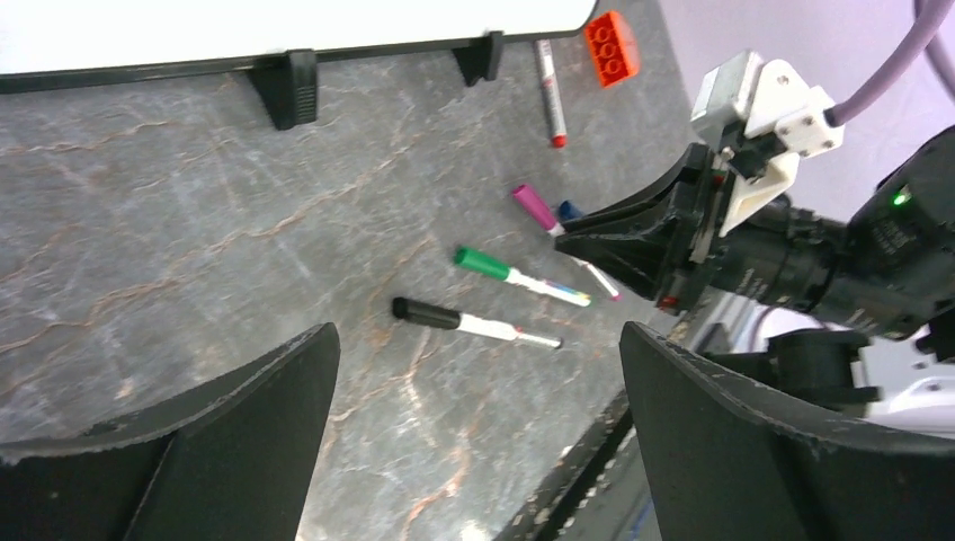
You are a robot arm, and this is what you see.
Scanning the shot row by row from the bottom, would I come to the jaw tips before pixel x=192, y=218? Yes.
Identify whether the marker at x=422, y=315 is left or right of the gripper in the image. Left.
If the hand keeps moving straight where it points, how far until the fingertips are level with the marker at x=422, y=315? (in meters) 0.065 meters.
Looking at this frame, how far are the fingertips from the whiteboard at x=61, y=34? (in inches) 6.1 inches.
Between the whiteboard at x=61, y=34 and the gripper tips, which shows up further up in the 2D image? The whiteboard at x=61, y=34.
